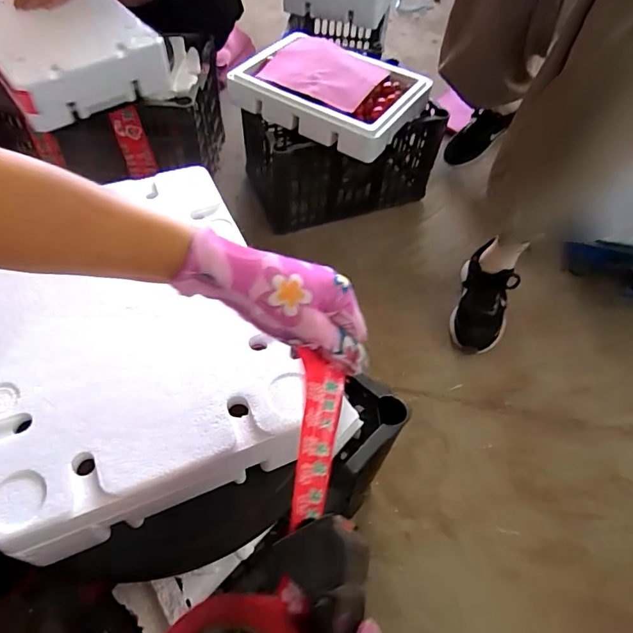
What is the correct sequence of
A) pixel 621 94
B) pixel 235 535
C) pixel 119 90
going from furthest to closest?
pixel 119 90 → pixel 621 94 → pixel 235 535

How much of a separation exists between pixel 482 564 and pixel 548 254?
0.711 metres

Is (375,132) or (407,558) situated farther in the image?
(375,132)

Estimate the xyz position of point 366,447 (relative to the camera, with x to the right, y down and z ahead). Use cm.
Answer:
(5.0, 13.5, 47.0)

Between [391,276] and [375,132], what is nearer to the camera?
[375,132]

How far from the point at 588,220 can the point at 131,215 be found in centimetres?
80.0

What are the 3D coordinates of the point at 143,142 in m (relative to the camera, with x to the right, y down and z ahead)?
(-0.370, -0.366, 0.973)

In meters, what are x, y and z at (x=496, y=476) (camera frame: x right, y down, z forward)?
(0.298, 0.269, 0.778)

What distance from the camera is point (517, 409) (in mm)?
857

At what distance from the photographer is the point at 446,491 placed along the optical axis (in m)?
0.749

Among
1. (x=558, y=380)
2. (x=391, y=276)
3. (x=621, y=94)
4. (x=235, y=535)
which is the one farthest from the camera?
(x=391, y=276)

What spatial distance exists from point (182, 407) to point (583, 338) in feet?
2.983

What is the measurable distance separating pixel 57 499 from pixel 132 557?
0.321 ft

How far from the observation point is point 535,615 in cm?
65.4

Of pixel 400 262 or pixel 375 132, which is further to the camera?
pixel 400 262

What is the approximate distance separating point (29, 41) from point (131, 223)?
2.670 feet

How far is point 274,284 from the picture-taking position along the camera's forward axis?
287mm

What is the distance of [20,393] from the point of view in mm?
352

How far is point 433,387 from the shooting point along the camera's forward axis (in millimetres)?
874

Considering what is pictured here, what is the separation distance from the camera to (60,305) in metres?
0.409

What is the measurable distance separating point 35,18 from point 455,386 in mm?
1068

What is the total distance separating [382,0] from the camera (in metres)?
1.251

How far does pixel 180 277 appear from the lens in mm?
284
